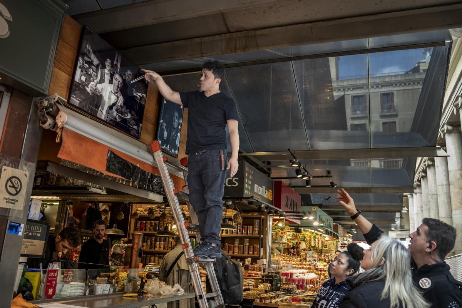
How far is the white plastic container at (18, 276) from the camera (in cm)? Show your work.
Opposite edges: (22, 263), (15, 292)
Physical size: about 25.6 cm
Size in pixels = sqrt((22 - 15)^2 + (292 - 263)^2) = 30 px
Focal length: about 380 px
Distance = focal length * physical size / size in pixels = 380 * 25.6 / 30 = 324.3 cm
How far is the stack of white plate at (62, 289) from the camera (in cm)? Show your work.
Opposite edges: (56, 290), (69, 290)
Physical size: about 13.7 cm
Size in pixels = 69 - 56 = 13 px
Distance = focal length * physical size / size in pixels = 380 * 13.7 / 13 = 400.5 cm
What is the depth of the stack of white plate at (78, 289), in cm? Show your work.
Opposite edges: (69, 289), (85, 289)
Physical size: about 16.1 cm
Size in pixels = 85 - 69 = 16 px
Distance = focal length * physical size / size in pixels = 380 * 16.1 / 16 = 382.4 cm
